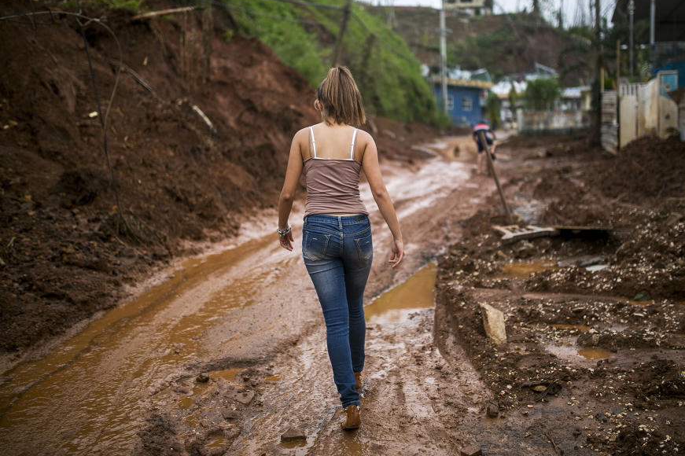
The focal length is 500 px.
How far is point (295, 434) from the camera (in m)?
2.742
